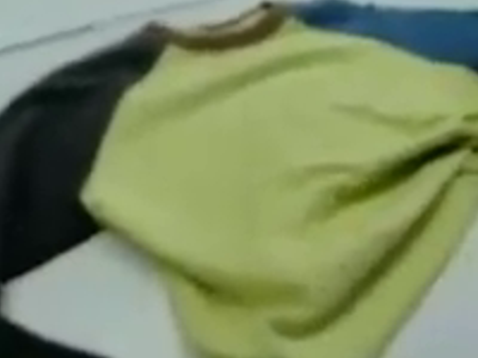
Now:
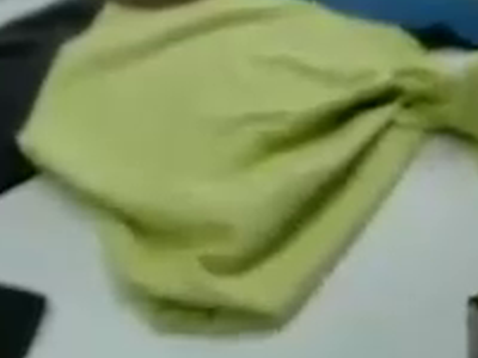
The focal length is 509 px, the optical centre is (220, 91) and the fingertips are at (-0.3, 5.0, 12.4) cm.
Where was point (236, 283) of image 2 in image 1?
[307, 345]
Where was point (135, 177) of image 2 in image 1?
[202, 234]
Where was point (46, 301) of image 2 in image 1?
out of view
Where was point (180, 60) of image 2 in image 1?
[244, 107]
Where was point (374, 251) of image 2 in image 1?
[443, 306]
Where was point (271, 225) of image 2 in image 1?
[341, 284]
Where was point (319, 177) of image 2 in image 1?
[389, 232]
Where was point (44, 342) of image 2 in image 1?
out of view
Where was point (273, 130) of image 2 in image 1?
[342, 181]
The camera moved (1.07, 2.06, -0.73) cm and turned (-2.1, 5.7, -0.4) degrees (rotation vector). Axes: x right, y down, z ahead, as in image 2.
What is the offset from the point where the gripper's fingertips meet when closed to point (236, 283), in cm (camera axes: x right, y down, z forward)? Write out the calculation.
Match in image 1: (307, 345)
Lens distortion: too large to triangulate
Depth by eye: about 23.4 cm
Right of the camera: about 0.8 cm
Down from the camera: about 9.3 cm
From the fingertips = (right, down, depth) - fingertips = (0.8, 9.3, 23.4) - (-0.3, 5.0, 12.4) = (1.1, 4.3, 11.0) cm
Would the fingertips close on that exact spot? no
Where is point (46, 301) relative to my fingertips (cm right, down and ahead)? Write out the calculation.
Match in image 1: out of view, so can't triangulate
Depth by eye: about 21.8 cm
Right of the camera: about -8.3 cm
Down from the camera: about 10.1 cm
From the fingertips = (right, down, depth) - fingertips = (-8.3, 10.1, 21.8) - (-0.3, 5.0, 12.4) = (-8.0, 5.1, 9.4) cm
Would the fingertips close on that exact spot? no
